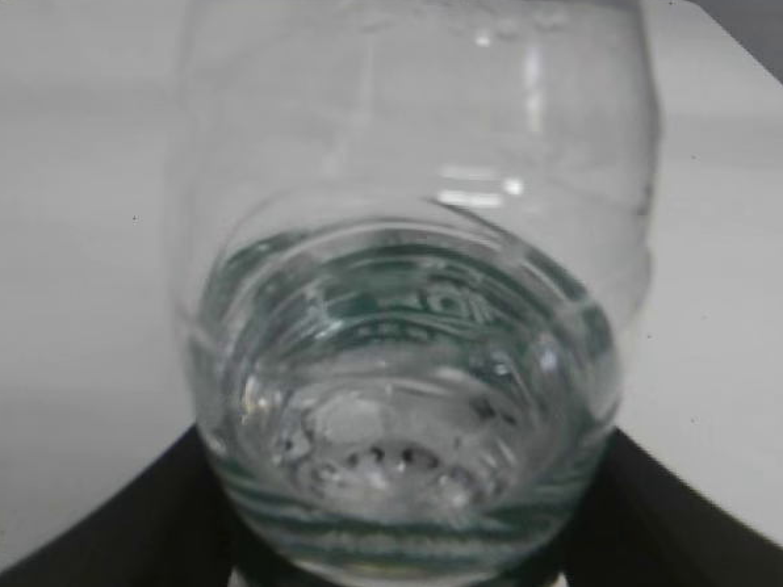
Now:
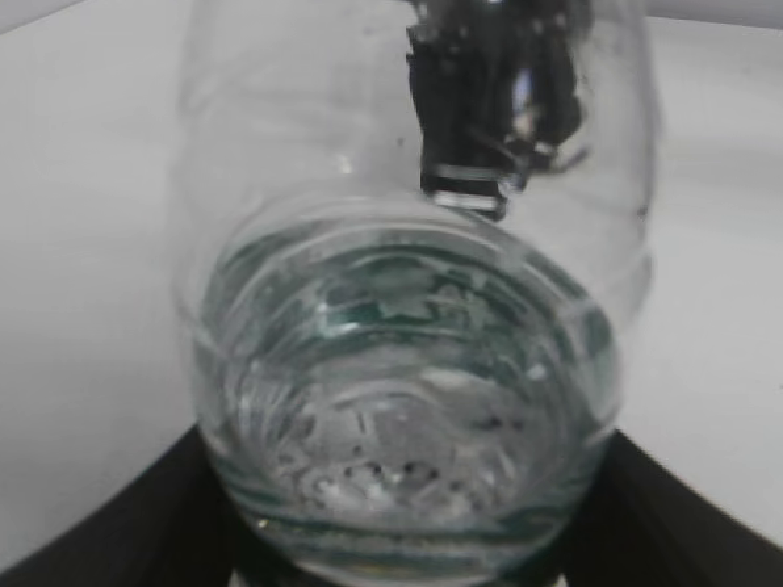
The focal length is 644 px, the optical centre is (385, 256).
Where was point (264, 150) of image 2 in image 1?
[141, 162]
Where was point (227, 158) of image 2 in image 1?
[102, 174]
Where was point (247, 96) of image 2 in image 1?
[122, 108]
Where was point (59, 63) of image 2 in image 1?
out of view
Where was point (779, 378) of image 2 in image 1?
[647, 329]
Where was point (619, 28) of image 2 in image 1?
[496, 8]
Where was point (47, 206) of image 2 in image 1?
out of view
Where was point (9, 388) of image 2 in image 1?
out of view
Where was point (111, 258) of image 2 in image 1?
out of view
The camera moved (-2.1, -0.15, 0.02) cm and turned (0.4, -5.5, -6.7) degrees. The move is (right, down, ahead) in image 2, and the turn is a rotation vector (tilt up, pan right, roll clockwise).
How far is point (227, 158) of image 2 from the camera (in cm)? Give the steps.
Same point in image 1: (102, 174)
Lens distortion: small
Without the rotation = (102, 174) rotated by (-0.4, 5.5, 6.7) degrees = (184, 154)
Shift in x = 184 − 227 = -43 px
Pixels from centre = 184 − 385 = -201 px
Depth = (focal length × move right − pixels from centre × move ahead) ÷ shift = (644 × (-2.1) − (-201) × 0.02) ÷ (-43) = (-1352.4 − (-4.02)) ÷ (-43) = -1348.38 ÷ (-43) = 31.4 cm
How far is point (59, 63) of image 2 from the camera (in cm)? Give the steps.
Same point in image 1: out of view, so can't triangulate
Estimated depth ≈ 41.8 cm
